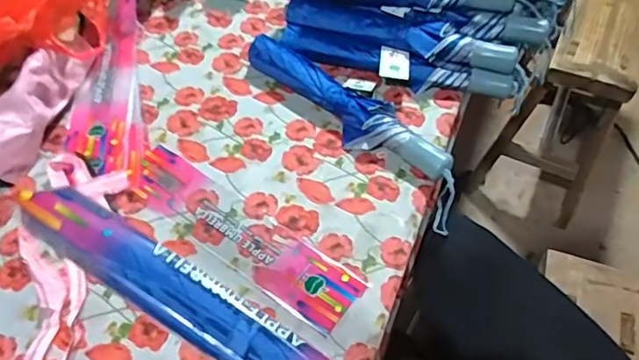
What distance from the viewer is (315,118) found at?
2.388 feet

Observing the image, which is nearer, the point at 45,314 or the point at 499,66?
the point at 45,314

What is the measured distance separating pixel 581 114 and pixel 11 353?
1.792 meters

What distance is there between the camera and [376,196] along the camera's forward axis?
64.6 centimetres

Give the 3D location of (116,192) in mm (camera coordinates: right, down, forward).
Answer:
(-248, 16, 642)

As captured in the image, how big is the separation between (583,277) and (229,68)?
58.2 cm

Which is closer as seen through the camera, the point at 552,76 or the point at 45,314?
the point at 45,314

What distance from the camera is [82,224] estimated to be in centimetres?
35.7

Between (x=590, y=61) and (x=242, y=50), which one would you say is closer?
(x=242, y=50)

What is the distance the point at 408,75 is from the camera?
72.6cm

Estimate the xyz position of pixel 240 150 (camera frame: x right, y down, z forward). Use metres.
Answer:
(-0.104, -0.039, 0.692)

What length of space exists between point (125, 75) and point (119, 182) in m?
0.207

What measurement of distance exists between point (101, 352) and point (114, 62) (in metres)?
0.445

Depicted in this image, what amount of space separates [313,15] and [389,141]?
9.56 inches

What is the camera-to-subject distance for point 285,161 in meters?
0.682

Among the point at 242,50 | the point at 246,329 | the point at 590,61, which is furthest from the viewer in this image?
the point at 590,61

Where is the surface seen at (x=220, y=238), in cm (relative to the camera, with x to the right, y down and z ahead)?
(-11.5, 6.8, 61.1)

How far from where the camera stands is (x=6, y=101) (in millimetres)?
644

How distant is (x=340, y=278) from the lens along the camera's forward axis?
577mm

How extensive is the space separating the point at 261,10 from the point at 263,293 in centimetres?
51.0

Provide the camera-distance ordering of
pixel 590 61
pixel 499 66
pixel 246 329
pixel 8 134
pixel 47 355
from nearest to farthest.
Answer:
1. pixel 246 329
2. pixel 47 355
3. pixel 8 134
4. pixel 499 66
5. pixel 590 61

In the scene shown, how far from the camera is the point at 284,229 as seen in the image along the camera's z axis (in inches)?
24.31

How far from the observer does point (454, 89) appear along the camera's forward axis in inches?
29.44
